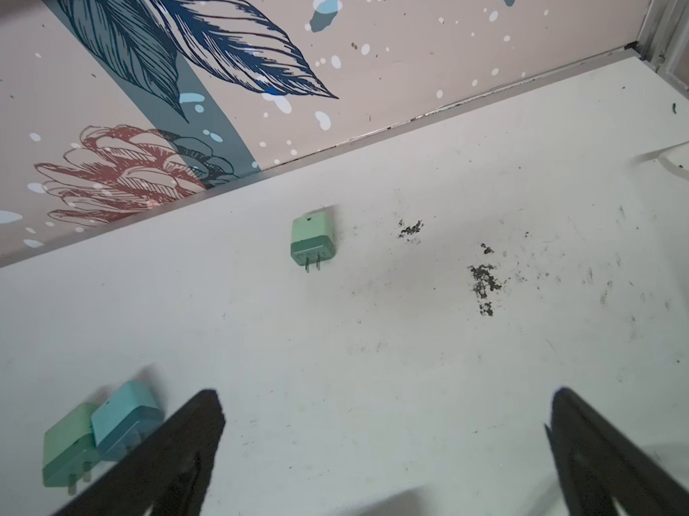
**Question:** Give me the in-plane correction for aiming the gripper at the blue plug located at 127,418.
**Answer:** left: 21.8 centimeters, down: 18.6 centimeters

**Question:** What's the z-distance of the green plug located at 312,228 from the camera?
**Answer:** 35.2 centimeters

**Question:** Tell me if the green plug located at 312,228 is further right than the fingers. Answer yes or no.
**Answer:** no

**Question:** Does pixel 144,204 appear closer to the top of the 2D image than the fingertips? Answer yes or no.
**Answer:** yes

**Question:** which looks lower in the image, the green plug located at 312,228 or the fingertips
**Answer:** the fingertips

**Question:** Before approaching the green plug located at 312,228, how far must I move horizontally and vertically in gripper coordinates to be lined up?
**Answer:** left: 7.3 centimeters, down: 8.4 centimeters

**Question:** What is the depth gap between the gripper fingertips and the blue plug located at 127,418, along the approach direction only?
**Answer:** 12.1 centimeters

